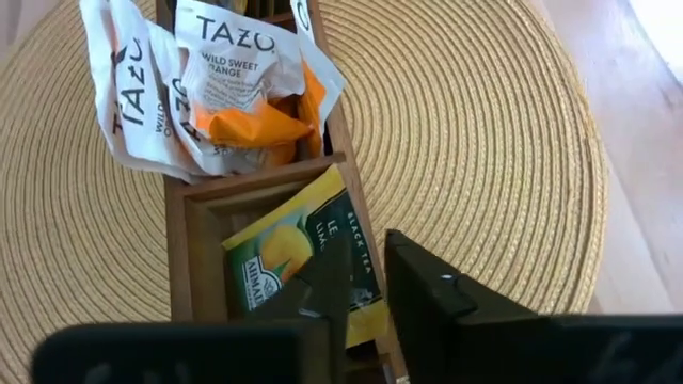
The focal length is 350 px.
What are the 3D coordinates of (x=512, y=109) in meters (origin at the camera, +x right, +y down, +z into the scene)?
(0.095, -0.045, 0.191)

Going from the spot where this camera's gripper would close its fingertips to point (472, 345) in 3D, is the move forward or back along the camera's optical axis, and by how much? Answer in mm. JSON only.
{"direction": "back", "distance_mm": 55}

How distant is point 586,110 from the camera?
7.47 inches

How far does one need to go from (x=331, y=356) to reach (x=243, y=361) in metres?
0.029

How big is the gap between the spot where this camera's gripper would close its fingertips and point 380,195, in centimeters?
7.2

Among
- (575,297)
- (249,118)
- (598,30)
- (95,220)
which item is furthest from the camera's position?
(598,30)

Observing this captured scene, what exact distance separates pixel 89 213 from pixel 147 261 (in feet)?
0.149

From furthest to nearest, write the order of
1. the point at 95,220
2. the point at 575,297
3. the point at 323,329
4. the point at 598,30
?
the point at 598,30 → the point at 95,220 → the point at 575,297 → the point at 323,329

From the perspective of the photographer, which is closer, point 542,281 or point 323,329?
point 323,329

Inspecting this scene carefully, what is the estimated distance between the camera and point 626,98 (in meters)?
0.194

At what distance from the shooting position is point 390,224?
175 millimetres

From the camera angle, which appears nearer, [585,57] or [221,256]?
[221,256]

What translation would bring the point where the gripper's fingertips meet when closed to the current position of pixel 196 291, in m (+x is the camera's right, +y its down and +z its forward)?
(-0.065, 0.019, 0.021)

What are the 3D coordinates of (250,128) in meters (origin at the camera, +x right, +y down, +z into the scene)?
(-0.035, -0.024, 0.133)

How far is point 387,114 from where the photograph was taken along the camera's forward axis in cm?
19.3

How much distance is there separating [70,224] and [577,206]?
0.265 m

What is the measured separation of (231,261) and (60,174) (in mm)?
129

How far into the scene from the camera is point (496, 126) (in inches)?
7.39

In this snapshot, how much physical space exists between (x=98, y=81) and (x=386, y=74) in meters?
0.142

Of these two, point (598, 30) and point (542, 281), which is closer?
point (542, 281)

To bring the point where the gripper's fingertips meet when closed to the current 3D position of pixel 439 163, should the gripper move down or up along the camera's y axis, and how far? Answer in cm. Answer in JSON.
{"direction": "up", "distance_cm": 3.3}

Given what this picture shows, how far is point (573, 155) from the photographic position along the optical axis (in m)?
0.181

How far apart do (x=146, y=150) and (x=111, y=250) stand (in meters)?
0.095

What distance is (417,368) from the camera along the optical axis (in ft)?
0.256

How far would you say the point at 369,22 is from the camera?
0.215 meters

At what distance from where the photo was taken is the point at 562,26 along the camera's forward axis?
21.1cm

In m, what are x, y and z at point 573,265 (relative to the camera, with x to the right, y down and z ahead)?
(0.111, 0.035, 0.164)
